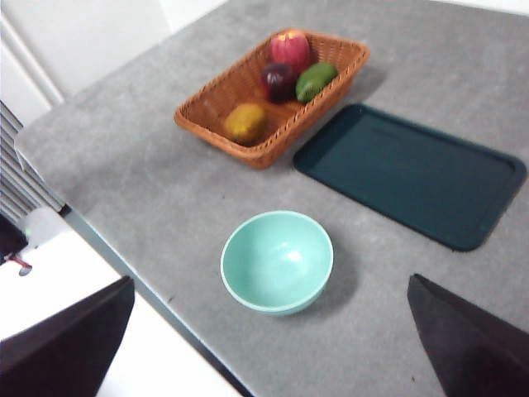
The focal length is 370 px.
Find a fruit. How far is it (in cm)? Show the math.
Position in the image: (312, 80)
Opposite edges: (297, 96), (330, 63)
Size in pixels = √((330 − 297)² + (96 − 63)²) = 47 px
Real size ≈ 7.2 cm
Distance = focal length × real size ÷ size in pixels = 370 × 7.2 ÷ 47 = 56.7 cm
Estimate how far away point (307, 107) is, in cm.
52.8
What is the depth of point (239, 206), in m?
0.515
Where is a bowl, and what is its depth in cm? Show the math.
Position in the image: (276, 260)
Opposite edges: (221, 263), (331, 263)
Size in pixels = 331 − 221 = 110 px
Real size ≈ 11.9 cm
Distance = focal length × real size ÷ size in pixels = 370 × 11.9 ÷ 110 = 40.0 cm
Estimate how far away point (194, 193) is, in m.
0.544
